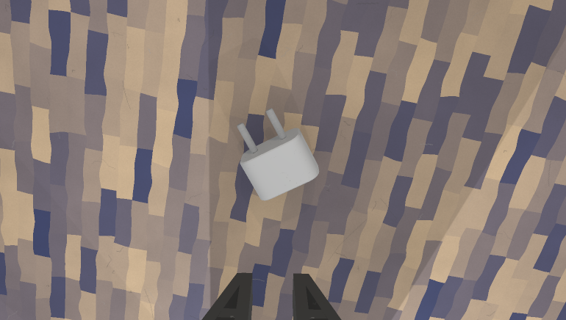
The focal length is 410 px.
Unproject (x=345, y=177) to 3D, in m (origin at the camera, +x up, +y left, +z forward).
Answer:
(-0.011, -0.040, 0.263)

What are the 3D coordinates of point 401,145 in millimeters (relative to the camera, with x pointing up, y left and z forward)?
(9, -73, 256)

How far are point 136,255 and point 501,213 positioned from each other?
0.804 ft

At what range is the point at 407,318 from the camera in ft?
0.986

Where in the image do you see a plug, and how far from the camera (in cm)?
(278,161), 23.4 cm

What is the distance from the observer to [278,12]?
230mm

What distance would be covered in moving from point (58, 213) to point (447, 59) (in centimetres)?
26.4

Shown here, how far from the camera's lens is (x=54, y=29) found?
9.21 inches

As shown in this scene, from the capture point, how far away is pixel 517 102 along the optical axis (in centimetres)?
24.6

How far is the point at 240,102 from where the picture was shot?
24.7cm

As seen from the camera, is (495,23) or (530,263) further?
(530,263)

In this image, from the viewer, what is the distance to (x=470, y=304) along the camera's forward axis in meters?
0.295

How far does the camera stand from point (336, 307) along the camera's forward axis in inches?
11.73

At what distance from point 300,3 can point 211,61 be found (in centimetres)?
6.0

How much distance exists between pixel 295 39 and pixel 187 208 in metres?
0.128

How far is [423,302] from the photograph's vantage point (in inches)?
11.62

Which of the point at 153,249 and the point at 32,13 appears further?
the point at 153,249

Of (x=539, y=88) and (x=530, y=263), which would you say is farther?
(x=530, y=263)
